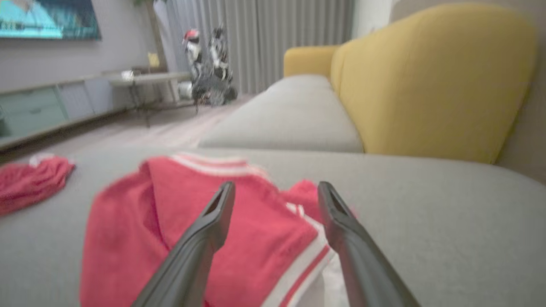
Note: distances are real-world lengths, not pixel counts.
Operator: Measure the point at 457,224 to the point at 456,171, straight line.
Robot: The real-world distance between the point at 457,224 and the point at 456,171 is approximately 185 mm.
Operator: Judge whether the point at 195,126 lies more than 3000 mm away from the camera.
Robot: No.
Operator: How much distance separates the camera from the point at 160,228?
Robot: From the viewpoint of this photo, the point at 160,228 is 149 mm away.
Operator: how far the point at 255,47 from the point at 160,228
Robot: The point at 160,228 lies at a distance from the point at 255,47 of about 3818 mm.
